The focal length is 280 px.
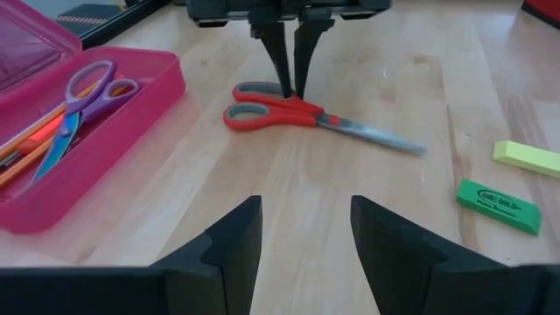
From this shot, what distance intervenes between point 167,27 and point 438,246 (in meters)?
0.520

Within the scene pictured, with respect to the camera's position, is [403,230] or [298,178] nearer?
[403,230]

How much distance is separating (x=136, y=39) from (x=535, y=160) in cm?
51.5

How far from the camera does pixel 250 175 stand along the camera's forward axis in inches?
9.03

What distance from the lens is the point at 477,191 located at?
0.636ft

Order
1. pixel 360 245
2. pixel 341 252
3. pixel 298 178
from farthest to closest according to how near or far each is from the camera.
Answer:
pixel 298 178 → pixel 341 252 → pixel 360 245

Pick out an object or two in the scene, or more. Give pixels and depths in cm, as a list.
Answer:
- purple scissors [75,104]: 28.9 cm
- red scissors [301,114]: 26.7 cm

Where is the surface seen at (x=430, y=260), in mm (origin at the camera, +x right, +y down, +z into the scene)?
(32, 21, 60)

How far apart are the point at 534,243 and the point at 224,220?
0.195 meters

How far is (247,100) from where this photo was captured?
0.292 metres

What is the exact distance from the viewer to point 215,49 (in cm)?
39.5

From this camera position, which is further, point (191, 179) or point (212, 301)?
point (191, 179)

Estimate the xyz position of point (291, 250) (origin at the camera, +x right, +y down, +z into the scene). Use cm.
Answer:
(0.6, 5.8, 18.2)

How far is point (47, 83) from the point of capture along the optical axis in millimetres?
303

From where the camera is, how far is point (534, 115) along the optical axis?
0.818ft

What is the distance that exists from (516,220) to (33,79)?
44.6 centimetres

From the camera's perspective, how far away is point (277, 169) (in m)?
0.232

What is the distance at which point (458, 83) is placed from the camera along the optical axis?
0.292 metres
